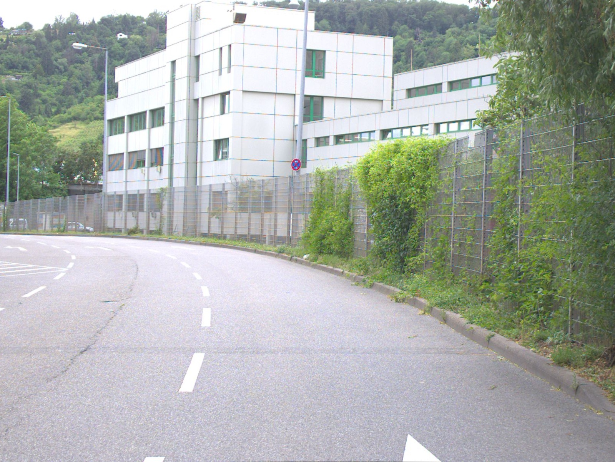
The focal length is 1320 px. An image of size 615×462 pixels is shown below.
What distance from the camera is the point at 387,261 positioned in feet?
94.3

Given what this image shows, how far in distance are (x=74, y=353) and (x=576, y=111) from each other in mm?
5977

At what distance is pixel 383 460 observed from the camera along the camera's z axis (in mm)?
8074

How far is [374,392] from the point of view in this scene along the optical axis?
36.8 ft

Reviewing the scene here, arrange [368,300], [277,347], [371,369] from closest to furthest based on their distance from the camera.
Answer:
[371,369] < [277,347] < [368,300]

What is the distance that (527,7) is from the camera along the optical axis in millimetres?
11396

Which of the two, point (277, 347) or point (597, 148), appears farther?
point (277, 347)

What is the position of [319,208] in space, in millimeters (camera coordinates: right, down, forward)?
(378, -710, 41034)

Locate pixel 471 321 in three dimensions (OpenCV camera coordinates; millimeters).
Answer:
(2104, 1152, 16918)

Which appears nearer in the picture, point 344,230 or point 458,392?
point 458,392

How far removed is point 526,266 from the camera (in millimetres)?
15939

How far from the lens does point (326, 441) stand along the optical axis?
8733 mm

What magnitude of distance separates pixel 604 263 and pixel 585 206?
1.85ft

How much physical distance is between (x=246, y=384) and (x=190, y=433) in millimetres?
2686

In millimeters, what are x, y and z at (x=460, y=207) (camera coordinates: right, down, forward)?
(2521, -385, 21708)

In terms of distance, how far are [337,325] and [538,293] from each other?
327 cm

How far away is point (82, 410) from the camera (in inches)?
393

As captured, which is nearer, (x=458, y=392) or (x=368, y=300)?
(x=458, y=392)

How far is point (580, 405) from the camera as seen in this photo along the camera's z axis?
34.4 feet

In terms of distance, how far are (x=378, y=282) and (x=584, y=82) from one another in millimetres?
15659

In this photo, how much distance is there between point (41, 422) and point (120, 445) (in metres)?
1.16

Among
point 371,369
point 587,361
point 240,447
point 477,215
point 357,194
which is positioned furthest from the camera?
point 357,194

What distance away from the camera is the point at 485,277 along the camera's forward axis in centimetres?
1910
